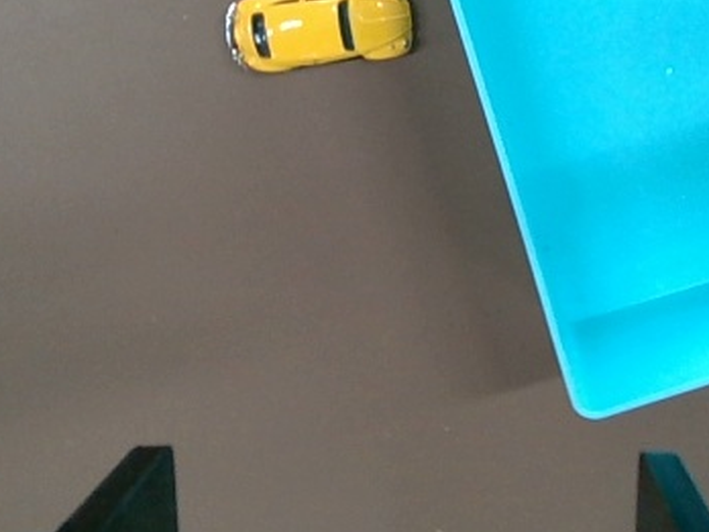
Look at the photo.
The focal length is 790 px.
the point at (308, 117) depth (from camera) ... 50.2 cm
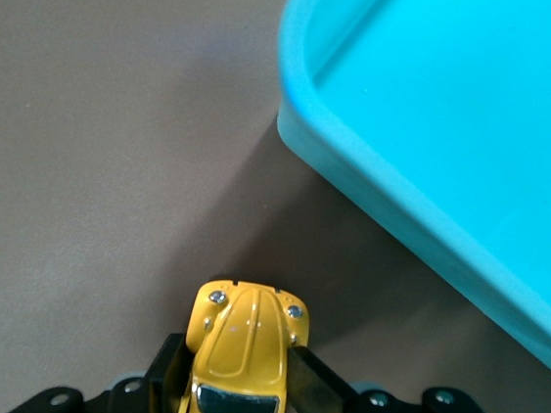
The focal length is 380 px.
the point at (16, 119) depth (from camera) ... 14.3 cm
